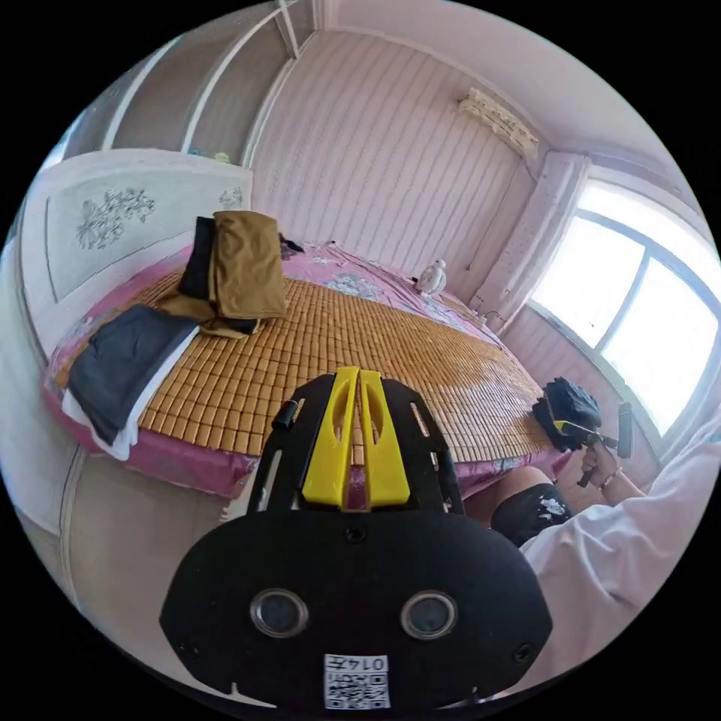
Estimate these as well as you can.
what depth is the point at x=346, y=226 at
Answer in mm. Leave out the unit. 1699
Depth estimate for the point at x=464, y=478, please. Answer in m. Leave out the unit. 0.479
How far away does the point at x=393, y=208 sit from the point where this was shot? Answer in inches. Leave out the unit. 63.8
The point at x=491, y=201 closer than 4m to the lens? yep
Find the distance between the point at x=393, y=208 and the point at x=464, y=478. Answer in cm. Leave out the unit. 209.4
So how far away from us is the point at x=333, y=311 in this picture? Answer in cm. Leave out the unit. 78.6
